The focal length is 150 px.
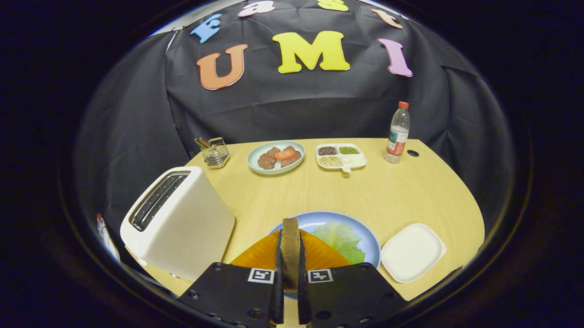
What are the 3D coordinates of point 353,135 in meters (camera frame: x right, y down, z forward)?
(0.315, -0.204, 0.744)

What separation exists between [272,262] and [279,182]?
0.33m

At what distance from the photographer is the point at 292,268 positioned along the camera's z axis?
7.4cm

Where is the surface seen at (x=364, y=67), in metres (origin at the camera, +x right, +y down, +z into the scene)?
(0.346, -0.580, 0.503)

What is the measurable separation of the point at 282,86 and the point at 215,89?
379 millimetres

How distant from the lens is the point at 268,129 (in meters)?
0.75

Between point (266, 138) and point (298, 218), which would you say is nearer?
point (298, 218)

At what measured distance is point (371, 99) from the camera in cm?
60.9

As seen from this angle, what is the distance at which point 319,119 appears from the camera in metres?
0.71

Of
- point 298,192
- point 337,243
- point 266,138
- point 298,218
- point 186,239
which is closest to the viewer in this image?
point 186,239

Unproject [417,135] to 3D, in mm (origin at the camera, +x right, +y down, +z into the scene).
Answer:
(767, -233, 668)

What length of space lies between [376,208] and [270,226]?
0.23 m

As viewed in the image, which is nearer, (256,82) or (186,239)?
(186,239)

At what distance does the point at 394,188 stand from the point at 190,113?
1088 millimetres

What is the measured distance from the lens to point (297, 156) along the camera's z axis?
49.0 centimetres

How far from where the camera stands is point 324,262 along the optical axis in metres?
0.08

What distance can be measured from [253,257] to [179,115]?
3.423 ft

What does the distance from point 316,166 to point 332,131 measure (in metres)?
0.38

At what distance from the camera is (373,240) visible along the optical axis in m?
0.19

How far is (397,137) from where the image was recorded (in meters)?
0.37

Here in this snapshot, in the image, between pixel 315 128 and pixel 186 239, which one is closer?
pixel 186 239

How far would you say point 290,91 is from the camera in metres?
0.63

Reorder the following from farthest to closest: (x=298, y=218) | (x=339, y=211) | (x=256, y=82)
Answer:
(x=256, y=82), (x=339, y=211), (x=298, y=218)
